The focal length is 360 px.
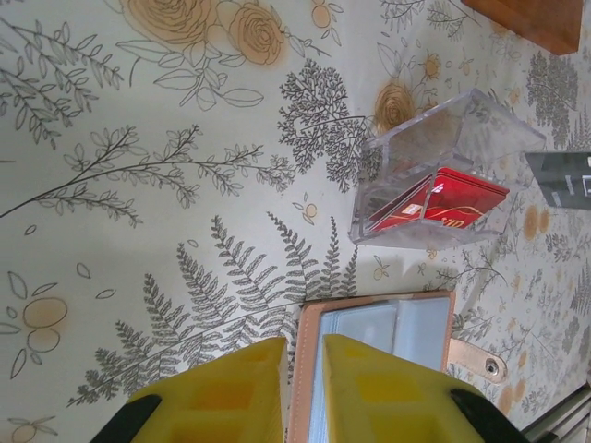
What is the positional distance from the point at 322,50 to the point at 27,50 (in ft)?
0.43

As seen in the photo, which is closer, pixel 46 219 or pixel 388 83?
pixel 46 219

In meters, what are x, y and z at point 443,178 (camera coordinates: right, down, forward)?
(0.076, -0.023, 0.188)

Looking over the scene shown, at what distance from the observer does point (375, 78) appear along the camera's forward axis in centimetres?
21.8

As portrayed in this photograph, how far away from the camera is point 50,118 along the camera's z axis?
12.2 cm

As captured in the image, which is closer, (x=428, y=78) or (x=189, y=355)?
(x=189, y=355)

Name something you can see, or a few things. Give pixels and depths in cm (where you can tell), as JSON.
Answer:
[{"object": "clear plastic box", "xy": [462, 121]}, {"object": "card holder", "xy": [388, 327], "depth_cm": 23.2}, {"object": "credit cards", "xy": [443, 206], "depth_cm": 21.6}, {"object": "wooden board", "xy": [545, 18], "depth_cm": 32.1}, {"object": "floral table", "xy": [139, 232], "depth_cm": 14.4}]

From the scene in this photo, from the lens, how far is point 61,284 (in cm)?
12.8

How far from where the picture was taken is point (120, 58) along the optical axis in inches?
5.22

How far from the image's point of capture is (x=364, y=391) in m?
0.07

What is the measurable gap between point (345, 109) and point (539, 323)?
0.41 meters

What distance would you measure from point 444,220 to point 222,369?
19.6cm

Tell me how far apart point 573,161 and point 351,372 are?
0.497 ft

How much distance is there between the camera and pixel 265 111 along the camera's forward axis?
173mm

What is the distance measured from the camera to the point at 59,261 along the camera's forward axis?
127 mm

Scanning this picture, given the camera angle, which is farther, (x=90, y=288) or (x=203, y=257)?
(x=203, y=257)

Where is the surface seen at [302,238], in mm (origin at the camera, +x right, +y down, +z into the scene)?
(2, 9, 195)

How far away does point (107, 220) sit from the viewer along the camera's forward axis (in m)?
0.14
